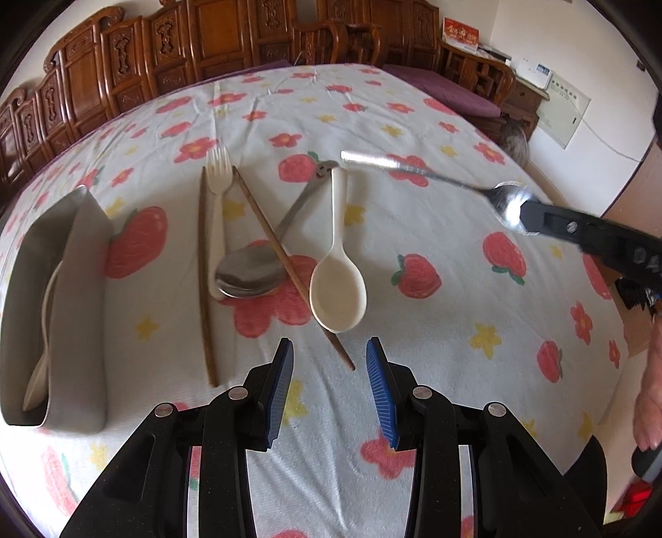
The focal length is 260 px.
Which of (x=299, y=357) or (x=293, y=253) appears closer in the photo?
(x=299, y=357)

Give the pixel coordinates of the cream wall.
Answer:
[550, 29]

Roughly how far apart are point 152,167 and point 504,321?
384 mm

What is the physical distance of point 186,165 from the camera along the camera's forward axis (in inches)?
8.79

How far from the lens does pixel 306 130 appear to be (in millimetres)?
260

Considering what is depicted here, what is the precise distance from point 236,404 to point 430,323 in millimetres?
124

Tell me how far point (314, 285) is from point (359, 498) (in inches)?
5.04

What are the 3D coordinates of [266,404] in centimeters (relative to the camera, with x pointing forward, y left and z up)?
(7.3, 2.1, -3.9)

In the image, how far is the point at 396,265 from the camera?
0.17m

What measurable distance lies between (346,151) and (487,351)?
0.22 meters

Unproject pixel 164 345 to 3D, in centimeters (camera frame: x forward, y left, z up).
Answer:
(13.3, 10.6, -4.0)

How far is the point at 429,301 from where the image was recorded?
159 mm

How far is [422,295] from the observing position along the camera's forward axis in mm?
161

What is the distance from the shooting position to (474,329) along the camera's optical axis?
0.15 m

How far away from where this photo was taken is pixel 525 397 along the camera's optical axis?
12.5 centimetres

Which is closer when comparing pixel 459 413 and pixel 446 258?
pixel 459 413

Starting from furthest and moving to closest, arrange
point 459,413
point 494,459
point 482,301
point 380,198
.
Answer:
point 380,198 → point 482,301 → point 459,413 → point 494,459

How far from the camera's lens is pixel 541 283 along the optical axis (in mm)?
173
